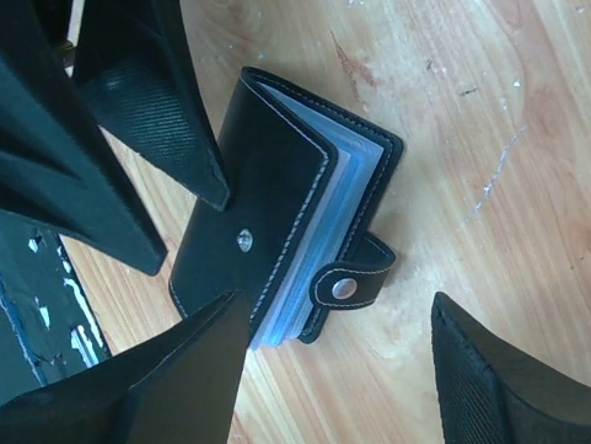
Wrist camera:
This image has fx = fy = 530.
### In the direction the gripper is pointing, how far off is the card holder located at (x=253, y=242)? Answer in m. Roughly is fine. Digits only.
0.04

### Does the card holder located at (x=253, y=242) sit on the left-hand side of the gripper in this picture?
yep

